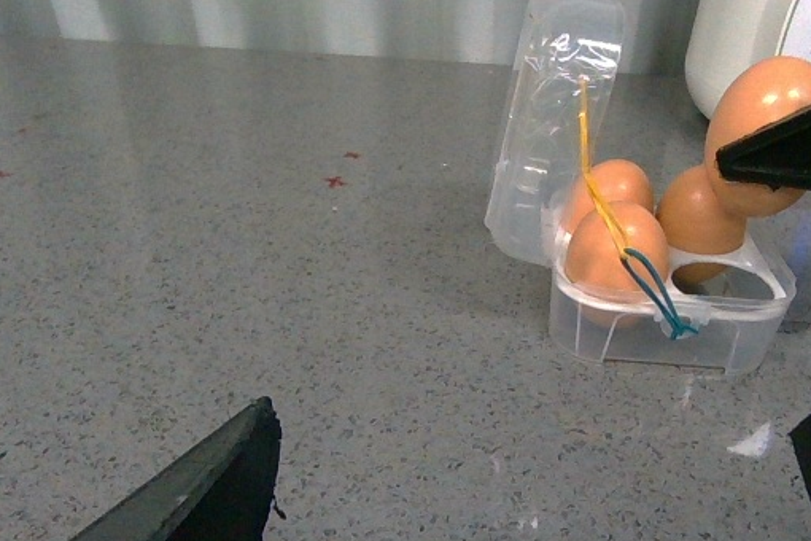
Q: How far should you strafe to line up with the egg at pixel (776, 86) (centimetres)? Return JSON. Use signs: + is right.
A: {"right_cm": 9.8}
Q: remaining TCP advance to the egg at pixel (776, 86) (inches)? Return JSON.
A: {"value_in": 6.1}
